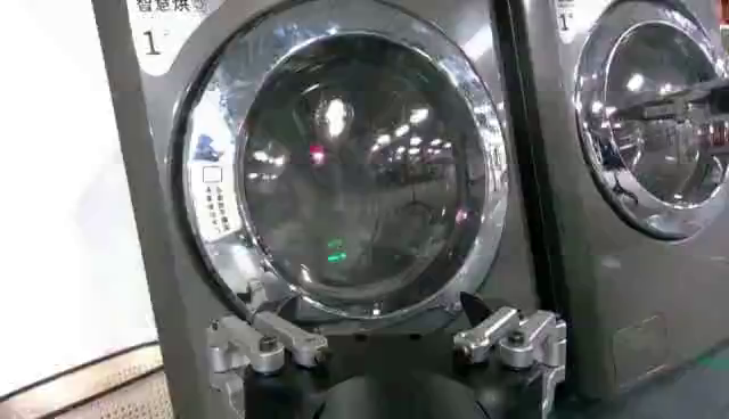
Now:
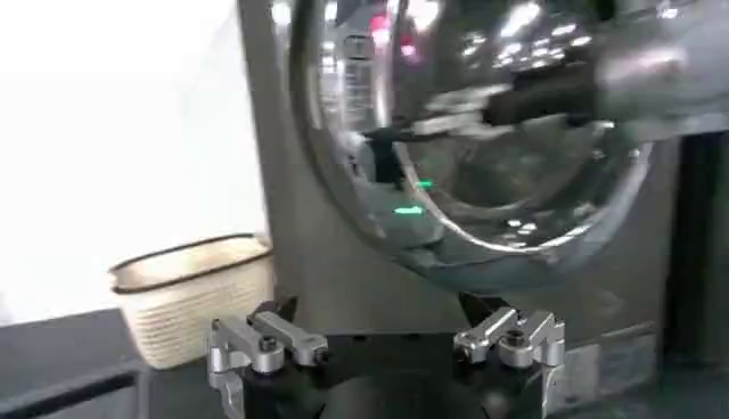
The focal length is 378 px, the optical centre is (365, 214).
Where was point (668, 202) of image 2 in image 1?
[528, 260]
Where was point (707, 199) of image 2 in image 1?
[557, 255]
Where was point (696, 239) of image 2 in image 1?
[557, 289]
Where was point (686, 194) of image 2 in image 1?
[541, 251]
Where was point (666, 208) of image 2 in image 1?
[528, 265]
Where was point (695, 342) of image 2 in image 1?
[577, 382]
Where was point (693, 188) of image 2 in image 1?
[545, 246]
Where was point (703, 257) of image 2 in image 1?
[565, 304]
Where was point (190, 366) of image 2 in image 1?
out of view
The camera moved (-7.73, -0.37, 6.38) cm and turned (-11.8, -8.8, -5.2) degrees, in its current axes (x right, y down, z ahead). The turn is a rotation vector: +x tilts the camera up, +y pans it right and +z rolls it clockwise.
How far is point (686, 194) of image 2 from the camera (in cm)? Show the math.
Match in image 1: (541, 251)
Lens distortion: small
With the camera's turn undone = (541, 251) rotated by (11.8, 8.8, 5.2) degrees = (616, 193)
Parallax in x = 616 − 686 = -70 px
Pixels from centre = 616 − 365 = 251 px
Depth = (focal length × move right − pixels from centre × move ahead) ÷ parallax = (378 × (-7.73) − 251 × 6.38) ÷ (-70) = (-2921.94 − 1601.38) ÷ (-70) = -4523.32 ÷ (-70) = 64.6 cm
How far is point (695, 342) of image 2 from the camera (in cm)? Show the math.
Match in image 1: (577, 382)
Lens distortion: small
With the camera's turn undone = (577, 382) rotated by (11.8, 8.8, 5.2) degrees = (627, 328)
Parallax in x = 627 − 695 = -68 px
Pixels from centre = 627 − 365 = 262 px
Depth = (focal length × move right − pixels from centre × move ahead) ÷ parallax = (378 × (-7.73) − 262 × 6.38) ÷ (-68) = (-2921.94 − 1671.56) ÷ (-68) = -4593.5 ÷ (-68) = 67.6 cm
